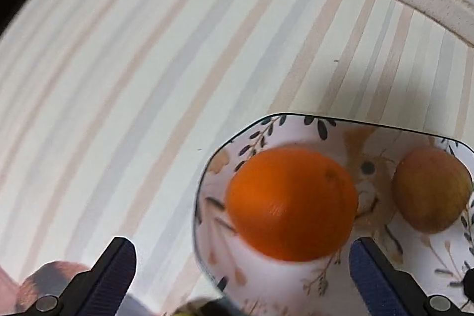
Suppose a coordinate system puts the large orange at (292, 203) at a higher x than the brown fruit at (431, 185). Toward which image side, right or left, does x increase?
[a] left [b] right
a
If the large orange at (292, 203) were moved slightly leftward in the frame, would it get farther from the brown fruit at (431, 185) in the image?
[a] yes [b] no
a
